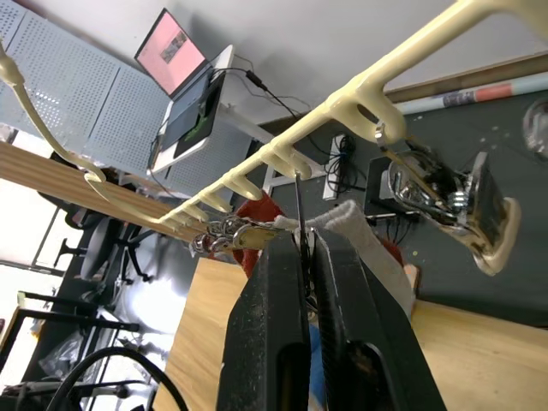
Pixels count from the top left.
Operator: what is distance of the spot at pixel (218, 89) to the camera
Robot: It's 104.1 centimeters away.
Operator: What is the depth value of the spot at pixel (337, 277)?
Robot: The spot at pixel (337, 277) sits about 7.3 centimeters away.
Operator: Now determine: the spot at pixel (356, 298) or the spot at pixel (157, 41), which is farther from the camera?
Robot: The spot at pixel (157, 41) is the farther one.
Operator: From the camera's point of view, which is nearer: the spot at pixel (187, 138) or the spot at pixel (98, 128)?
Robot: The closer one is the spot at pixel (187, 138).
